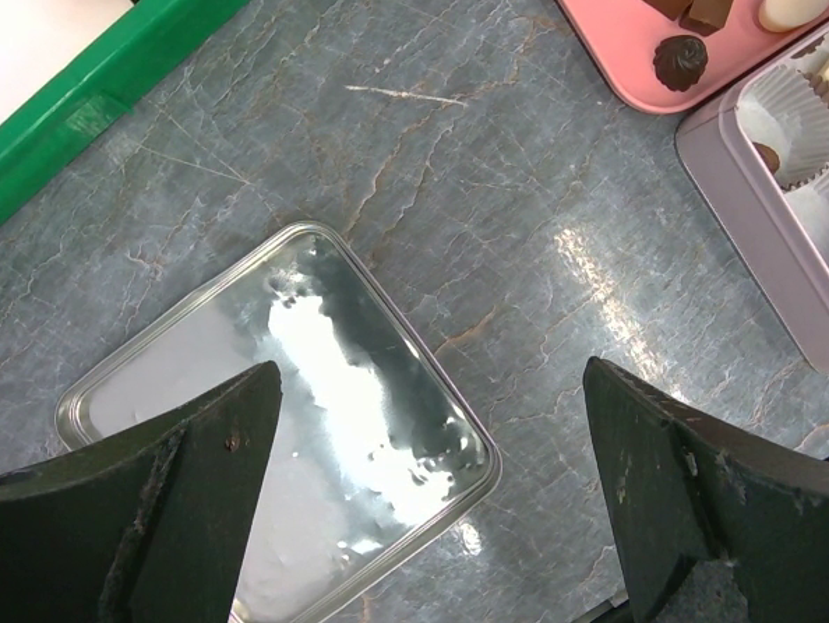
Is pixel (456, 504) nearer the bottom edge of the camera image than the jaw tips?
yes
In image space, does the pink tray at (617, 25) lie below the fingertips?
no
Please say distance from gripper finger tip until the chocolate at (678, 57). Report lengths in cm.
24.8 cm
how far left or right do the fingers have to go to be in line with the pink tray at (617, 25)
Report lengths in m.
right by 0.103 m
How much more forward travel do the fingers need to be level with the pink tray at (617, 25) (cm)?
23.2 cm
